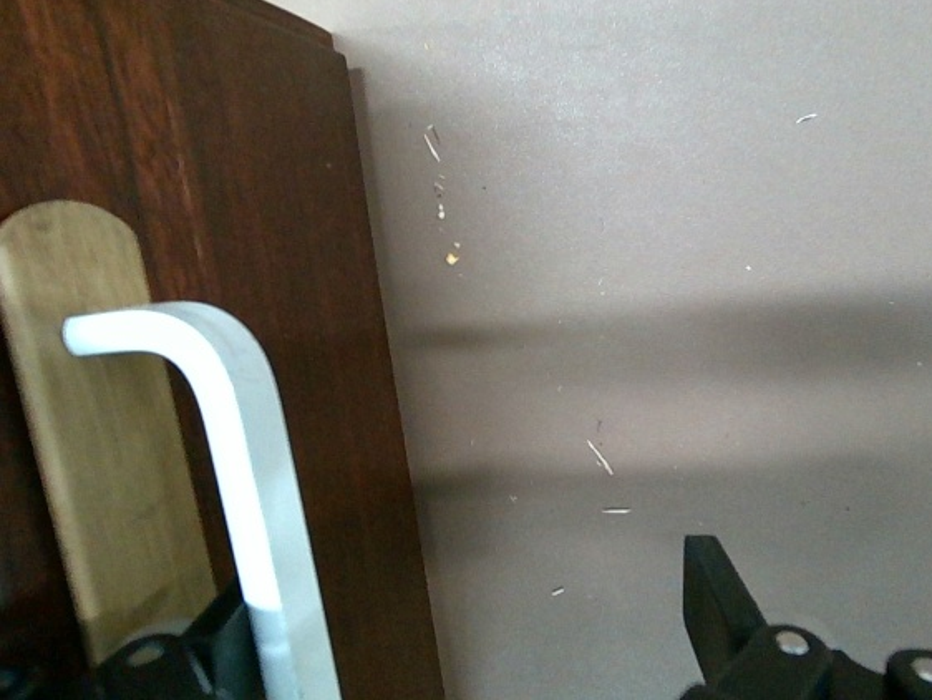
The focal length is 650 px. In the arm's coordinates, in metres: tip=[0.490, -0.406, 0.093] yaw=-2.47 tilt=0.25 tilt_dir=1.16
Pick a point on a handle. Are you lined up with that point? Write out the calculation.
Handle: at (249, 466)
Where the gripper would land: (567, 408)
Gap right in the image ≈ -0.028 m
Gap up in the image ≈ 0.045 m (measured parallel to the ground, though from here the point appears below the landing spot)
Image right, in the arm's axes = (cos(yaw), sin(yaw)) = (cos(-2.47), sin(-2.47)) = (-0.783, -0.622)
Image up, in the arm's axes = (-sin(yaw), cos(yaw)) = (0.622, -0.783)
Move = gap right * image right + gap up * image up = -0.028 * (-0.783, -0.622) + 0.045 * (0.622, -0.783) = (0.050, -0.018) m
New position = tip + move = (0.490, -0.406) + (0.050, -0.018) = (0.540, -0.424) m
Distance to move = sqrt(0.050^2 + (-0.018)^2) = 0.053 m
Lined up (within 0.02 m)? 0.053 >= 0.02, so no
